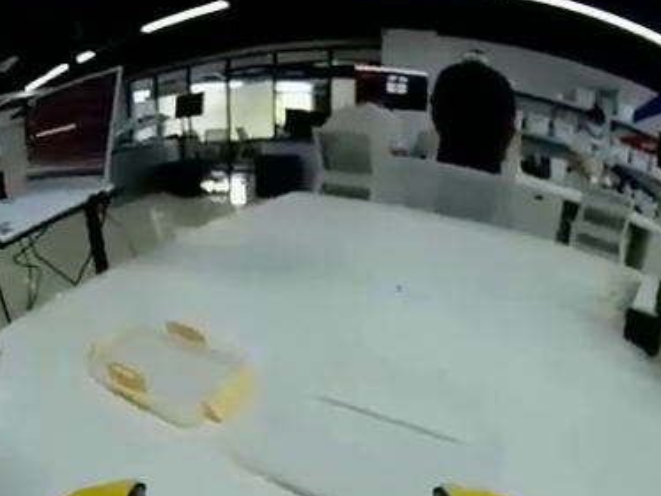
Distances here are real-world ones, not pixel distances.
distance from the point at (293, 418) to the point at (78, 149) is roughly 0.685 meters
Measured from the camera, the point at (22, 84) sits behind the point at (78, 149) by 3.578 meters.
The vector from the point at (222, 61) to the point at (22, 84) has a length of 3.397 meters.
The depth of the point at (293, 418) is 0.314 meters.
